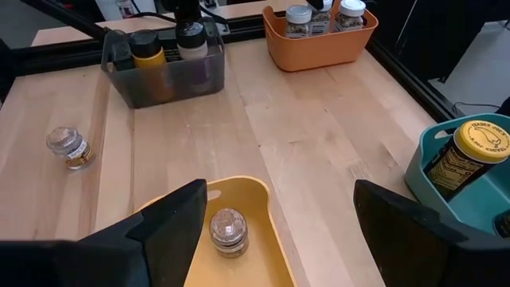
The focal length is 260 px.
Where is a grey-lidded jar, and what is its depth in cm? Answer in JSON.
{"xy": [298, 13], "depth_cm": 44.5}
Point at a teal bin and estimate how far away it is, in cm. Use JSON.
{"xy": [482, 200], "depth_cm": 34.0}
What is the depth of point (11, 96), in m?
0.47
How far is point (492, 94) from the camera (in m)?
1.78
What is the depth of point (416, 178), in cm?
32.5
